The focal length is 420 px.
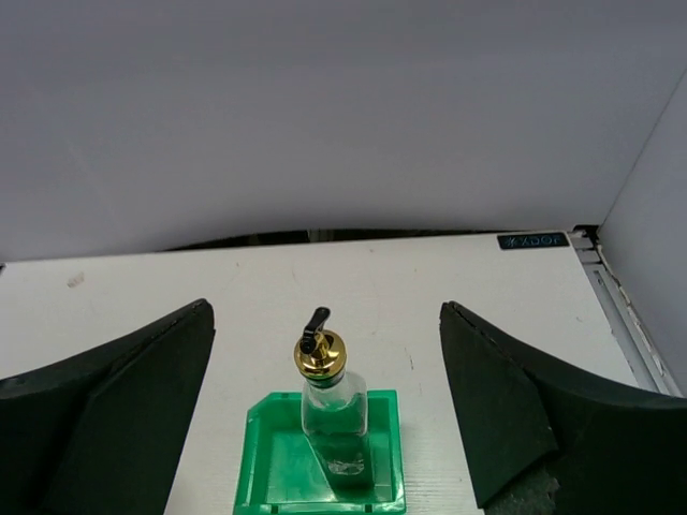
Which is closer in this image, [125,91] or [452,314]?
[452,314]

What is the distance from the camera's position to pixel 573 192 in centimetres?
64.4

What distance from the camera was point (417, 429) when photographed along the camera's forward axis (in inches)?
19.94

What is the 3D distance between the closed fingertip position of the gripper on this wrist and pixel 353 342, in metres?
0.452

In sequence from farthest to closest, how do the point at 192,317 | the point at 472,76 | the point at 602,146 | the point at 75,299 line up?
the point at 75,299, the point at 602,146, the point at 472,76, the point at 192,317

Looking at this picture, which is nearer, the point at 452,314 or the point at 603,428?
the point at 603,428

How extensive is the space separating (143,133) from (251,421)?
42.5 cm

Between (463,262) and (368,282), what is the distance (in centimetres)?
15.4

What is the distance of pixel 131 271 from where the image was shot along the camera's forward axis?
714 millimetres

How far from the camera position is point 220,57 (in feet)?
1.688

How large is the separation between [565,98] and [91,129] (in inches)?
25.26

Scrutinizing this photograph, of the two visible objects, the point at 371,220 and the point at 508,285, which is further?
the point at 371,220

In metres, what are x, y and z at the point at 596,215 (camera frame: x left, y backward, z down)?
(-0.408, -0.674, -0.079)

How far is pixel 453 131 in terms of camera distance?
579 mm

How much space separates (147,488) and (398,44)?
0.516m

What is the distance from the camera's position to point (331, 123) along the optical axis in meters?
0.583

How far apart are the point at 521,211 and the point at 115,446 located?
696mm

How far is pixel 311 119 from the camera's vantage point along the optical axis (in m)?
0.578

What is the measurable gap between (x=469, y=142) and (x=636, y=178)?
0.247m

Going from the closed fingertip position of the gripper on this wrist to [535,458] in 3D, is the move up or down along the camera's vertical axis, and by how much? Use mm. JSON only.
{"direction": "down", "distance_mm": 19}

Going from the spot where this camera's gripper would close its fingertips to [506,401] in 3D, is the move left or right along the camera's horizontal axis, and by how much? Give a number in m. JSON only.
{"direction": "right", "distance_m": 0.041}

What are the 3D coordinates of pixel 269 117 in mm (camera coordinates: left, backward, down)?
(102, -577, -201)

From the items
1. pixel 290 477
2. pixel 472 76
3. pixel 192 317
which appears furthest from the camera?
pixel 472 76

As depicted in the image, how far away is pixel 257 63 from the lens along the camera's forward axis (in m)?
0.519

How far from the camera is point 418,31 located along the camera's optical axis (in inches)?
19.00

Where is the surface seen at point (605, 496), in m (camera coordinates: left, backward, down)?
(-0.038, -0.061, 0.034)

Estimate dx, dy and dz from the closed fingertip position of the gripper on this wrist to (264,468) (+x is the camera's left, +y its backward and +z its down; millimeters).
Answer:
(84, -328, 217)
